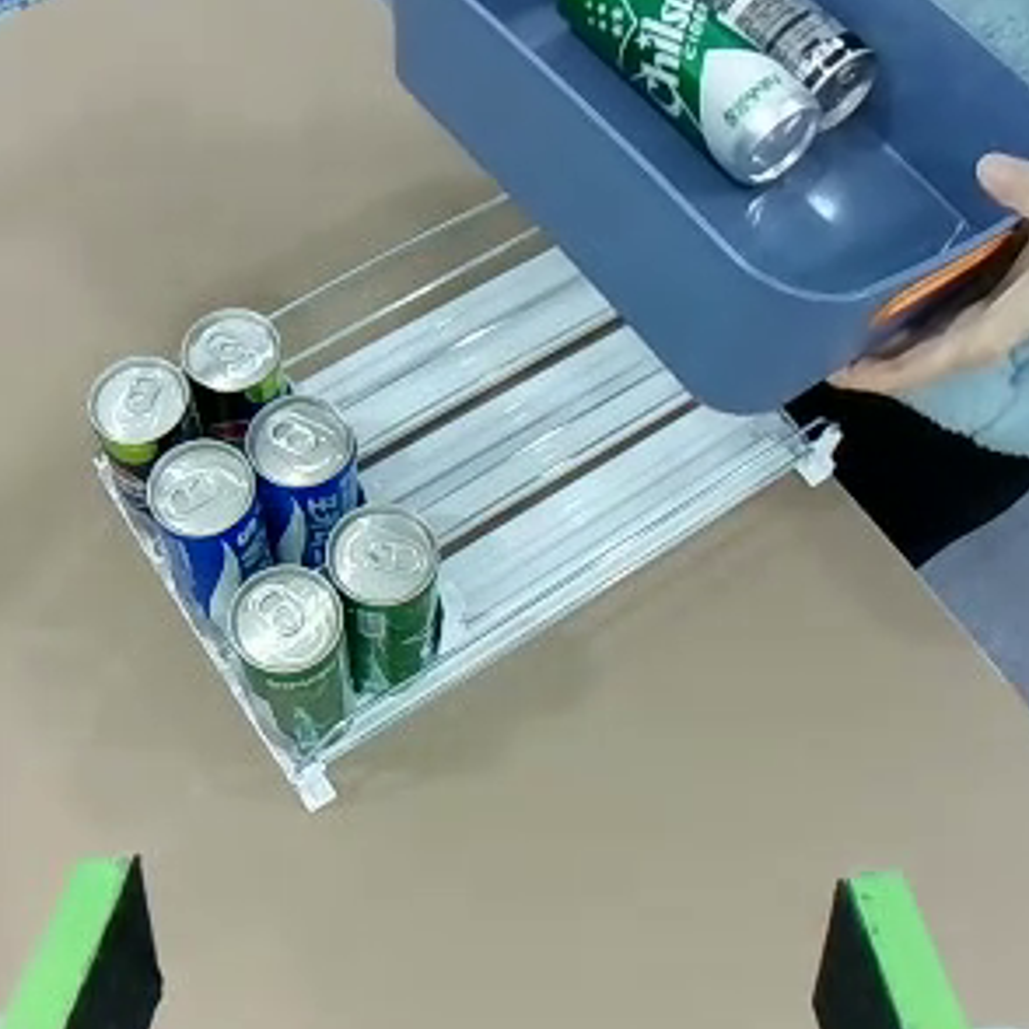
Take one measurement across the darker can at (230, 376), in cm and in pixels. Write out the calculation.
True size ≈ 4.7 cm
Edge pixels: (192, 387), (280, 362)
Apparent size = sqrt((280 - 192)^2 + (387 - 362)^2) = 91 px
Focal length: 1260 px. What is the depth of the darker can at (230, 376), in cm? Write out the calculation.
Depth = focal length * true size / apparent size = 1260 * 4.7 / 91 = 65.1 cm
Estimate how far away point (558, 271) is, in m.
0.818
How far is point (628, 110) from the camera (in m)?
0.549
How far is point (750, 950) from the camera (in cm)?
63.6
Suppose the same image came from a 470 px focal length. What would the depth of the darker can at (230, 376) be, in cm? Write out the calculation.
Depth = focal length * true size / apparent size = 470 * 4.7 / 91 = 24.3 cm
